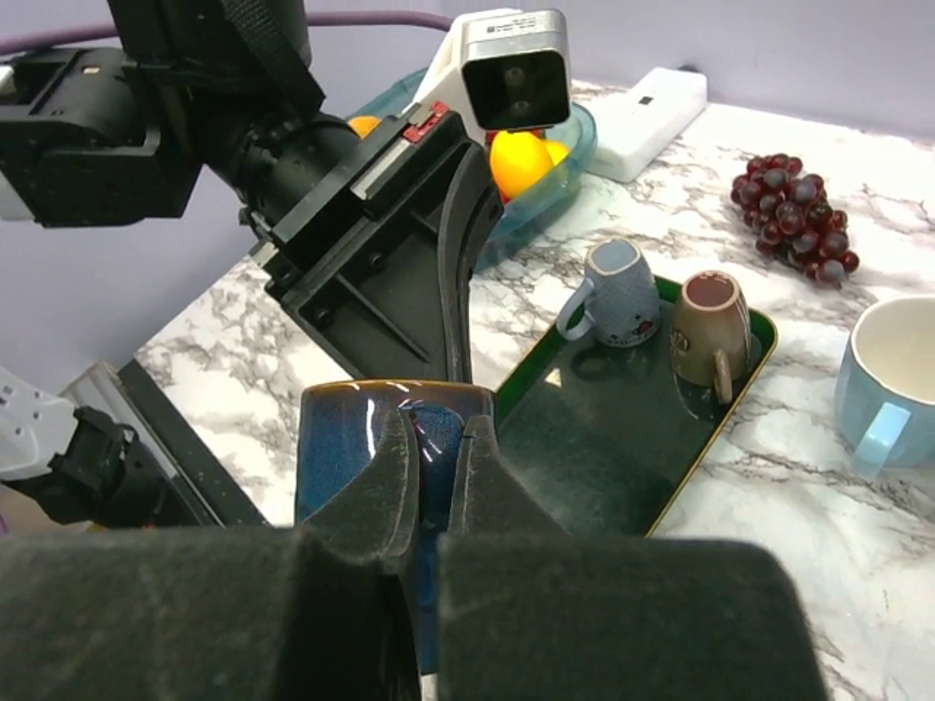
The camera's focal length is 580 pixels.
If the brown cup is dragged toward the mug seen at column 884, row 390, which side of the brown cup leads, left or right?
right
Which horizontal direction in the image must a gripper holding the brown cup go to deliver it to the mug, left or right?
right
